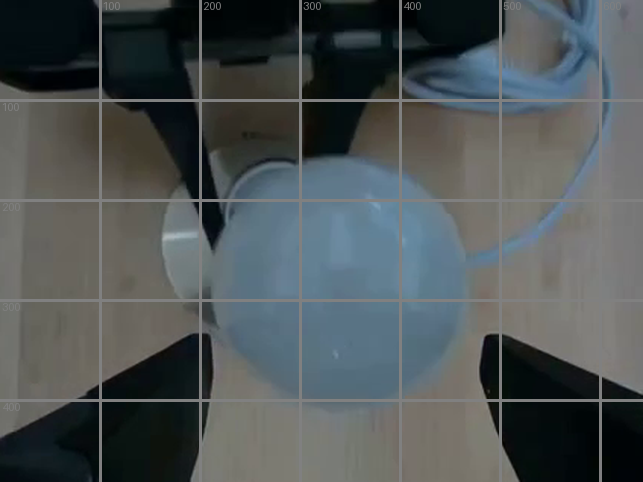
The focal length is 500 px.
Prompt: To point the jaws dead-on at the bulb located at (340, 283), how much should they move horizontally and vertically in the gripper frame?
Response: left 2 mm, then up 16 mm

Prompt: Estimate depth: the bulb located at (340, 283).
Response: 105 mm

